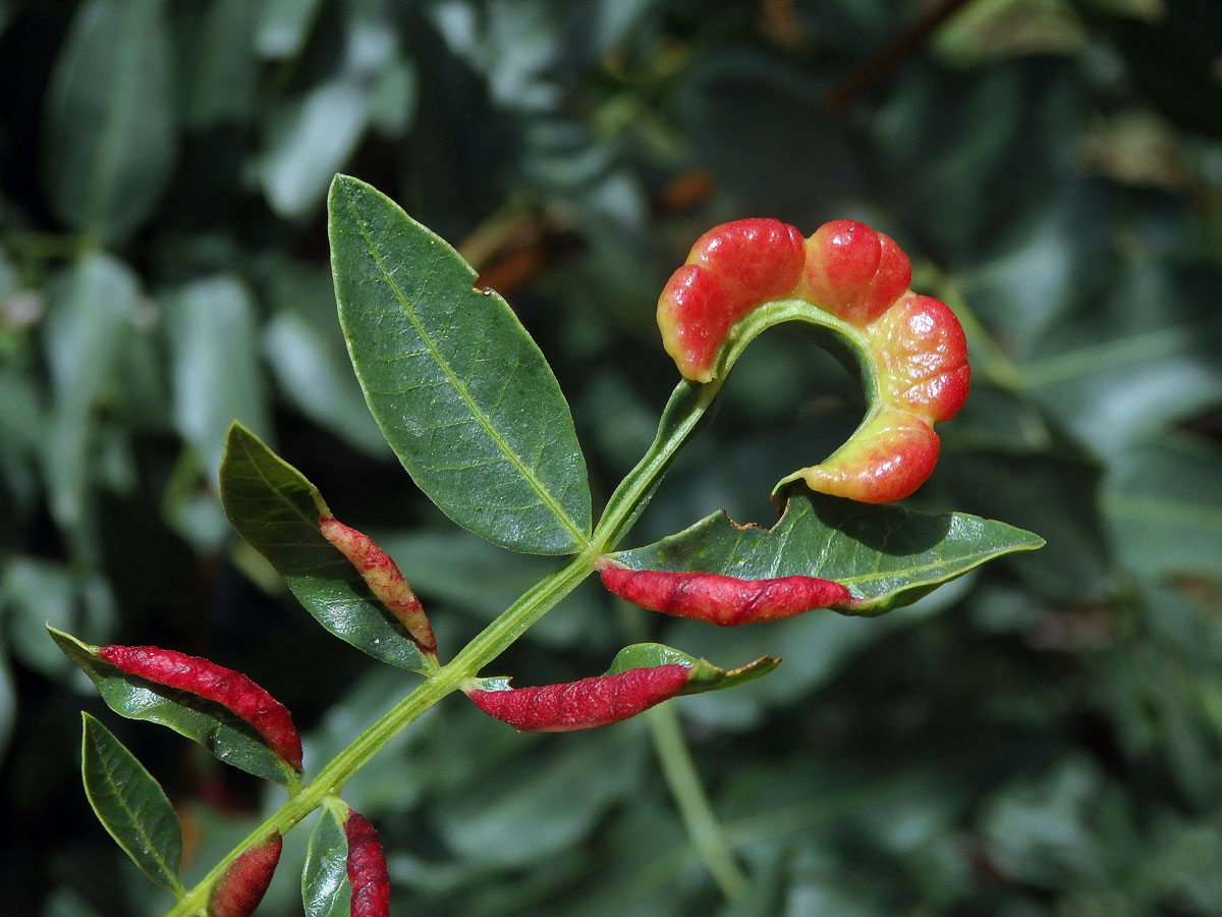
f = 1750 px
Give me the range from the camera to the point at (529, 507). Measure in inches. A rough figure will do. Digits only. Answer: 7
Give me the range from the camera to the curved red gall near (723, 595). Measure in inches. A rough figure will do. Digits only. Answer: 6
What's the z-distance of the green leaflet near (838, 546) from the camera (inches)? A rough figure will do. Digits only. Answer: 7
Where along the depth axis is the leaf midrib near (459, 385), counting from the camera (inches)? A rough figure will do. Digits only. Answer: 7
Tell me if the point at (836, 486) is beyond 20 inches from the camera. Answer: no
Camera distance of the point at (454, 493) (inches)? A rough figure will do. Digits only. Answer: 7
